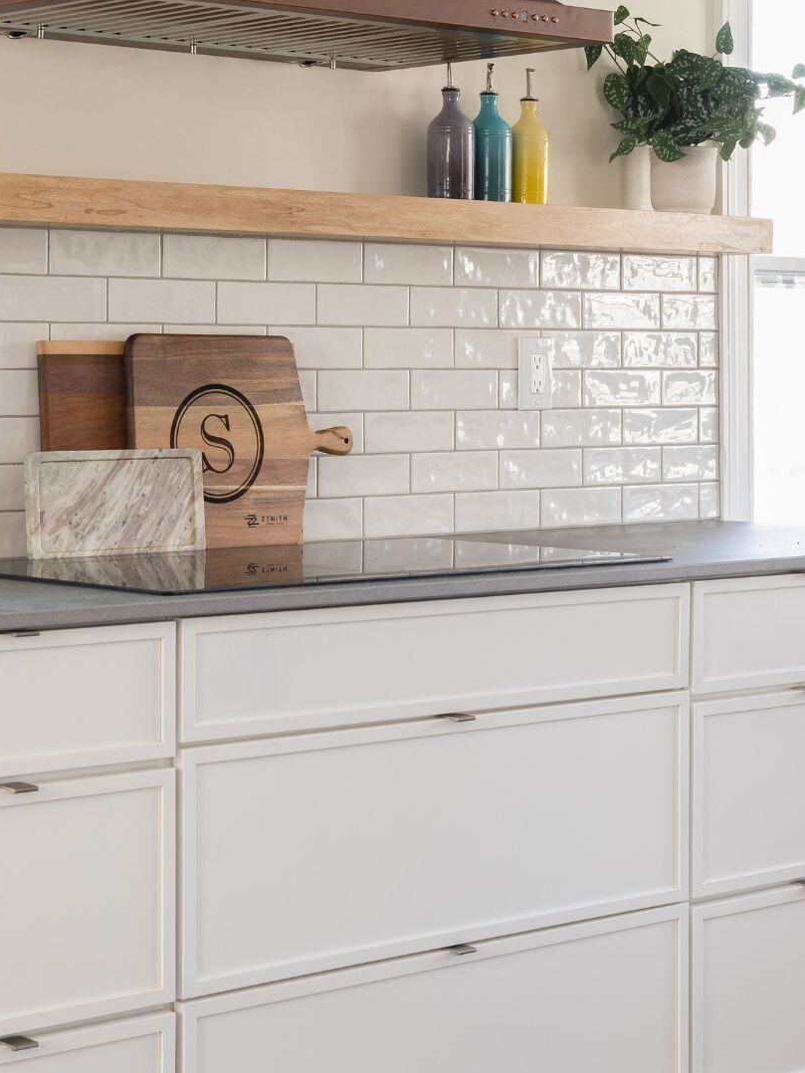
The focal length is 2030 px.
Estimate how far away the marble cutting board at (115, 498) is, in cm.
310.2
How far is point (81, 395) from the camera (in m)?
3.199
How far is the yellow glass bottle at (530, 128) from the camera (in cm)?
366.4
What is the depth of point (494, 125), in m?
3.607
